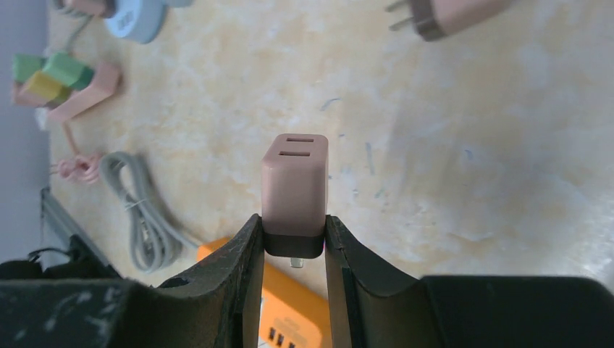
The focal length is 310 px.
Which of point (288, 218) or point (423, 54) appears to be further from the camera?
point (423, 54)

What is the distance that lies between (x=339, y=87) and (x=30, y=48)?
72.3 cm

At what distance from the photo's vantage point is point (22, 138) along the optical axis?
67.1cm

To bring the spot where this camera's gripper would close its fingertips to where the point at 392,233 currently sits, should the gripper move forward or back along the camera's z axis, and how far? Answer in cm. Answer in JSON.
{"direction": "forward", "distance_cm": 7.7}

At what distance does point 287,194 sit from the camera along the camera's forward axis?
12.2cm

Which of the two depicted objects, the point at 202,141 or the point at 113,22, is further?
the point at 113,22

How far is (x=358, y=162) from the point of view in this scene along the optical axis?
0.23 meters

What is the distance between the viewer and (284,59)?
266 mm

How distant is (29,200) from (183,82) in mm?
653

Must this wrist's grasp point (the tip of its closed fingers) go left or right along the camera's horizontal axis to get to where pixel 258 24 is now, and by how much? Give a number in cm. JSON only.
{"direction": "left", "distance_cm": 3.9}

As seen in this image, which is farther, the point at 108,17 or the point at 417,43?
the point at 108,17

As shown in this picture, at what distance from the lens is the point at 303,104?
26.0 centimetres

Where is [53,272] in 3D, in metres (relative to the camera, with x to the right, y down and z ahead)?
(-0.433, 0.165, 0.528)

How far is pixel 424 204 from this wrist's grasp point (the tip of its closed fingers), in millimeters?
103

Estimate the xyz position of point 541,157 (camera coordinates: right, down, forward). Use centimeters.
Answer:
(12.9, -1.0, 17.0)

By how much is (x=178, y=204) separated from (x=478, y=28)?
1.159 ft

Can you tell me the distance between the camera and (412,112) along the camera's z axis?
0.21m

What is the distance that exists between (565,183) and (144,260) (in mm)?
411

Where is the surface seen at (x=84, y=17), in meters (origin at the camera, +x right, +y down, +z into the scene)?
(-0.349, -0.247, 0.484)

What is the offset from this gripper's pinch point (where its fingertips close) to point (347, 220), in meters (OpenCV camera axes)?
(0.036, 0.014, 0.097)

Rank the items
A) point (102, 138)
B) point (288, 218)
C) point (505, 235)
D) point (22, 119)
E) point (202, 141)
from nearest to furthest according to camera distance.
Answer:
point (288, 218) → point (505, 235) → point (202, 141) → point (102, 138) → point (22, 119)

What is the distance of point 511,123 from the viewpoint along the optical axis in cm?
17.6

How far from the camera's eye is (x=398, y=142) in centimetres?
21.6

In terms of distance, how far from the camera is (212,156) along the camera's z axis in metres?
0.34

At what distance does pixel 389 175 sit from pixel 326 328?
12.7 cm

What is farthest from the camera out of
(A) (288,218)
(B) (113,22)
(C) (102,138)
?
(C) (102,138)

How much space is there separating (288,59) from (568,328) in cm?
26.2
